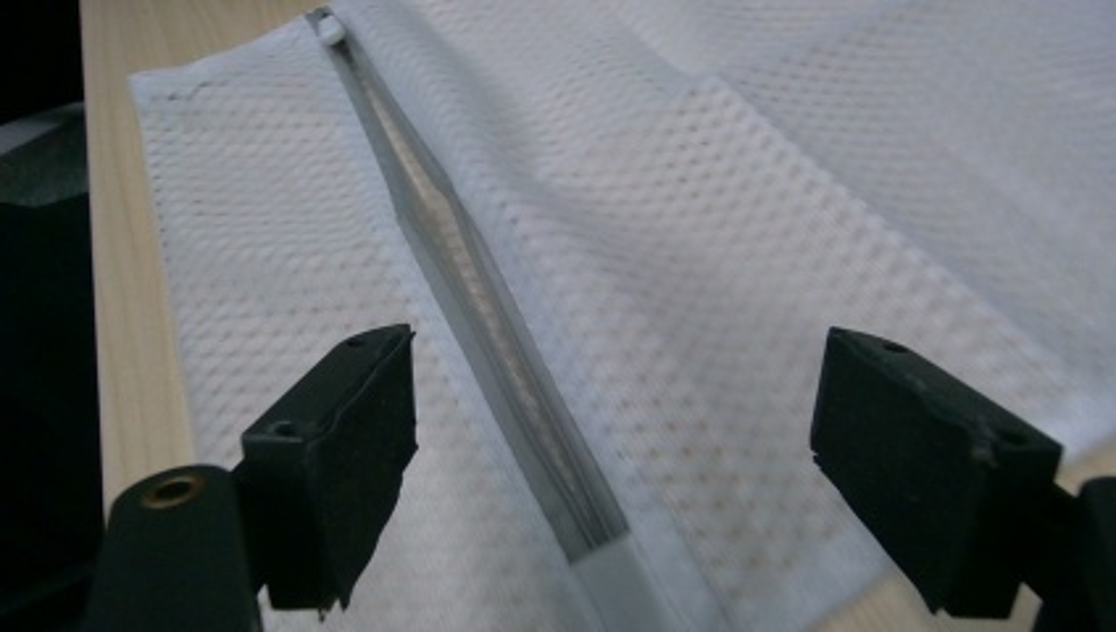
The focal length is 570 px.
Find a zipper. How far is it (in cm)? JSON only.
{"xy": [572, 491], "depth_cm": 14.0}
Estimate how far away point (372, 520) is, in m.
0.08
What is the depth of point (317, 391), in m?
0.07
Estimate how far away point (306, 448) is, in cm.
6.3
